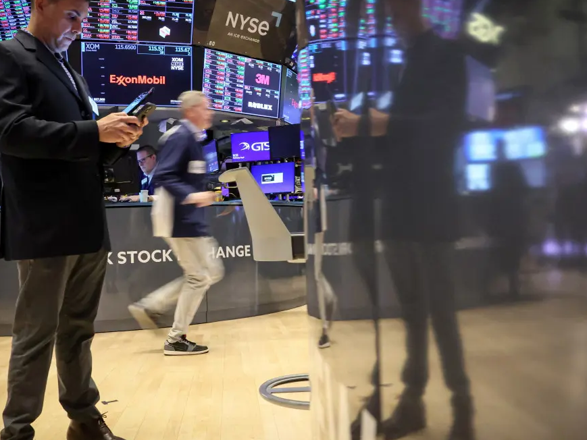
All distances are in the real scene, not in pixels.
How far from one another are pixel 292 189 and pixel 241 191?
4.96 metres

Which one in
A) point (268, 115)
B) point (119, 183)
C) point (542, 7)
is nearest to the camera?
point (542, 7)

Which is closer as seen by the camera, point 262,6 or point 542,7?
point 542,7

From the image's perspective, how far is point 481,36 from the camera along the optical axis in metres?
0.60

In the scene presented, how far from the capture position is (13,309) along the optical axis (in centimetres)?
458

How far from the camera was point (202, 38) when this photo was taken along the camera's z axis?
20.3ft

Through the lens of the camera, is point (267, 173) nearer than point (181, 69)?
No

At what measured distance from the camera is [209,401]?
262cm

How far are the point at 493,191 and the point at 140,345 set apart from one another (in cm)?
376

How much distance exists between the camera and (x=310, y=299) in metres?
1.12

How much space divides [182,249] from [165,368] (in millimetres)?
726

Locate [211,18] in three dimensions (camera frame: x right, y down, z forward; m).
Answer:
(-0.85, -2.08, 6.15)

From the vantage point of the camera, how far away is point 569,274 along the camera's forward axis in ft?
1.60

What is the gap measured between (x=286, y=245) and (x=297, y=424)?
686 mm

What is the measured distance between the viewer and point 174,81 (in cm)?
617

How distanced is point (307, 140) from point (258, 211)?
130 centimetres

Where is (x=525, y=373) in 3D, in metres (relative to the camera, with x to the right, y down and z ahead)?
(0.21, 0.14, 0.53)

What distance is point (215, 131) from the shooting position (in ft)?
26.6

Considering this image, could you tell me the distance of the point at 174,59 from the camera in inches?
241

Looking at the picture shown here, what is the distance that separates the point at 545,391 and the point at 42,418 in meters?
2.37

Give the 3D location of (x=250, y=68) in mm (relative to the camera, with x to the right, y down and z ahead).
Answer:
(-485, -1690, 6660)

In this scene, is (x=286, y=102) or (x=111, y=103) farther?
(x=286, y=102)

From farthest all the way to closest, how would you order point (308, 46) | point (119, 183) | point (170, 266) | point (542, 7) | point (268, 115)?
1. point (268, 115)
2. point (119, 183)
3. point (170, 266)
4. point (308, 46)
5. point (542, 7)
